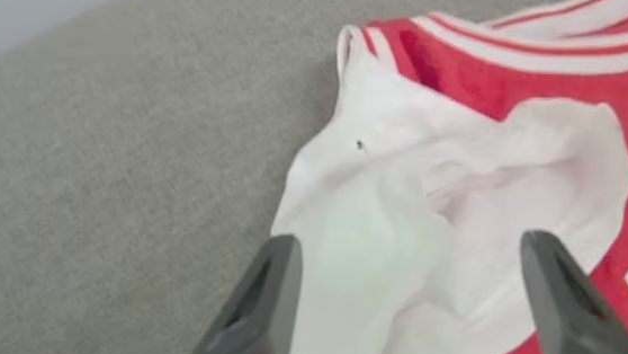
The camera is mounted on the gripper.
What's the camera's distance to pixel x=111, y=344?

227 millimeters

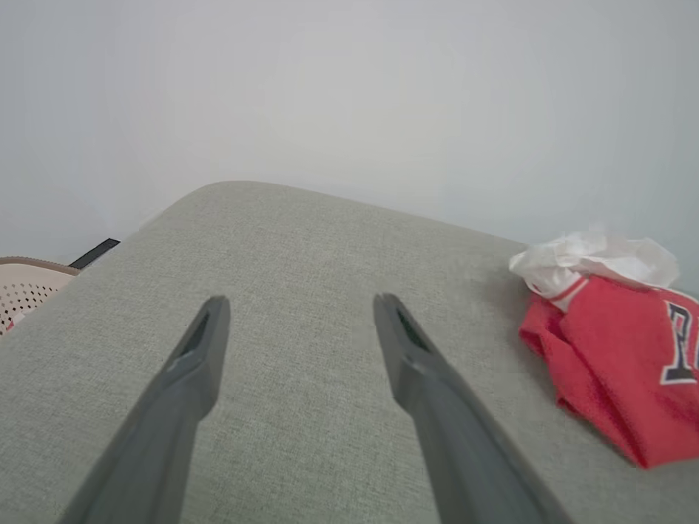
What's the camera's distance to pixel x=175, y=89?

565 millimeters

